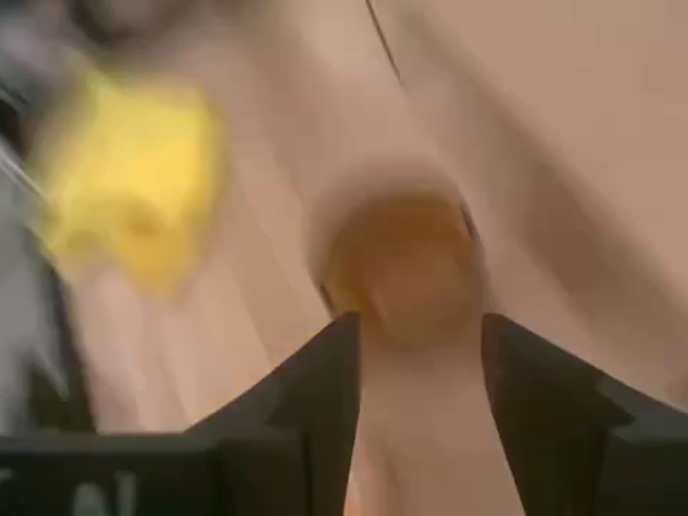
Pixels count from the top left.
Question: what's the gap in depth from the spot at (546,30) to the spot at (270,106)
Measure in inches. Tell me briefly.
Answer: It's 4 in deeper.

